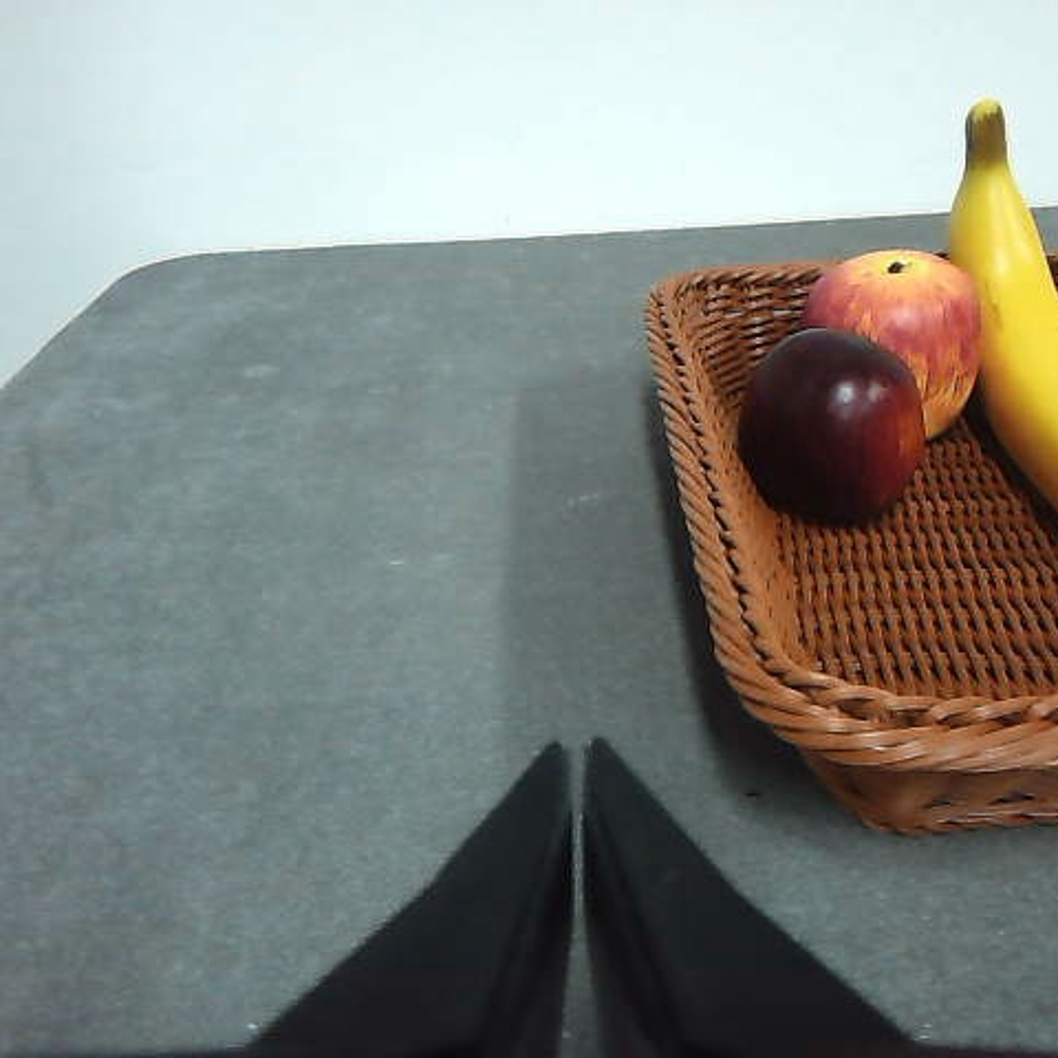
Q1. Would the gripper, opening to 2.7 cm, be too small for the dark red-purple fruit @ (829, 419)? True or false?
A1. true

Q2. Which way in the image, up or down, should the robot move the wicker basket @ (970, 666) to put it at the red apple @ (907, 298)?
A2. up

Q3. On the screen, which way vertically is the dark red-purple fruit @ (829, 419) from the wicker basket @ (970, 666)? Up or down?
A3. up

